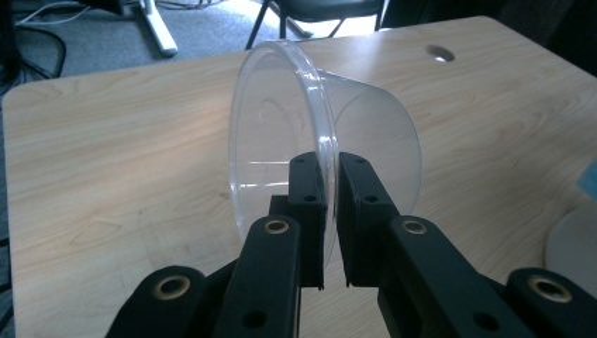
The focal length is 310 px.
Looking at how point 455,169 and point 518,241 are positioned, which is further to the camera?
point 455,169

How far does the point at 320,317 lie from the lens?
20.3 centimetres

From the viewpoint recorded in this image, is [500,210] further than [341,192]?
Yes

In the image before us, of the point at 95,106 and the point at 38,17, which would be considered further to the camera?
the point at 38,17

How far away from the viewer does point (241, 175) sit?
0.658ft

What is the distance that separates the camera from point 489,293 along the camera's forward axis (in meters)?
0.051

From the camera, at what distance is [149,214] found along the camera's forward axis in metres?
0.230

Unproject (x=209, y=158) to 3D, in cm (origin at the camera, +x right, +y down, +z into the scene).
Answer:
(-7.9, -0.9, 27.3)

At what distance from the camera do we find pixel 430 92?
40.3 centimetres

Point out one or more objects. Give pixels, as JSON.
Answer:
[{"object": "clear plastic cup", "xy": [331, 151]}]

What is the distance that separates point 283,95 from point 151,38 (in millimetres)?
1552

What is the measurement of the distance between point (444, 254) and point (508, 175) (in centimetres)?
32.9

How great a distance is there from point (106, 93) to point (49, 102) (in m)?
0.047

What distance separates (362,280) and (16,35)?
180.1 centimetres

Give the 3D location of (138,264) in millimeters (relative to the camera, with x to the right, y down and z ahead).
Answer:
(-108, 65, 206)

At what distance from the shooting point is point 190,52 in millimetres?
1418

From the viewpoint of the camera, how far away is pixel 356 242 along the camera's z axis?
78 millimetres

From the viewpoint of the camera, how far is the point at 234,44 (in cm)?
151.6
